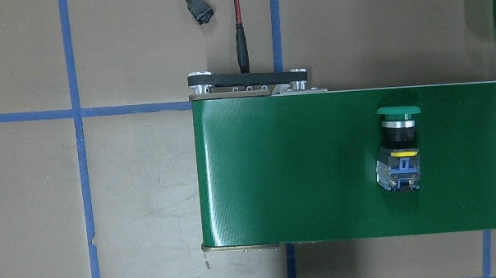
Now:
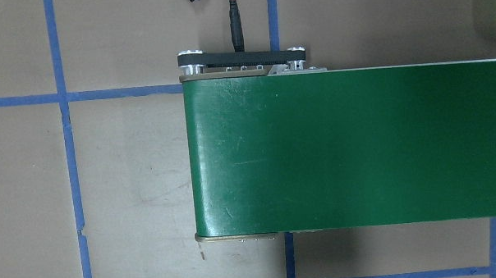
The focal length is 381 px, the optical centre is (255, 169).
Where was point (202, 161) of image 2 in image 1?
[209, 175]
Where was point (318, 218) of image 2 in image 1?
[318, 230]
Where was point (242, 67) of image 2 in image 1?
[248, 87]
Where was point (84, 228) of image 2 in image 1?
[94, 237]
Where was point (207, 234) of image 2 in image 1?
[213, 245]
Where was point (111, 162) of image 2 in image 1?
[121, 175]
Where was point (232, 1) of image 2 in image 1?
[239, 24]
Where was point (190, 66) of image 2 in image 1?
[200, 86]
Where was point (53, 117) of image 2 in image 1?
[67, 132]
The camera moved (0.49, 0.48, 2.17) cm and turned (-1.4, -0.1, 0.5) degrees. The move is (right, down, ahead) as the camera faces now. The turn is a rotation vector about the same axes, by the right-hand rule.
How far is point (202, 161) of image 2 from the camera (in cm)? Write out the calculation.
Match in image 1: (209, 175)
Lens distortion: small
Corrected for the turn = (209, 175) rotated by (1.4, 0.1, -0.5) degrees = (210, 166)
Disparity in x = 210 - 202 = 8 px, too small to triangulate
Depth ≈ 36.0 cm
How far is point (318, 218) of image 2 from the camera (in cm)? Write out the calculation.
Match in image 1: (318, 230)
Lens distortion: small
Corrected for the turn = (318, 230) rotated by (1.4, 0.1, -0.5) degrees = (319, 220)
Disparity in y = 220 - 218 = 2 px, too small to triangulate
Depth ≈ 36.6 cm
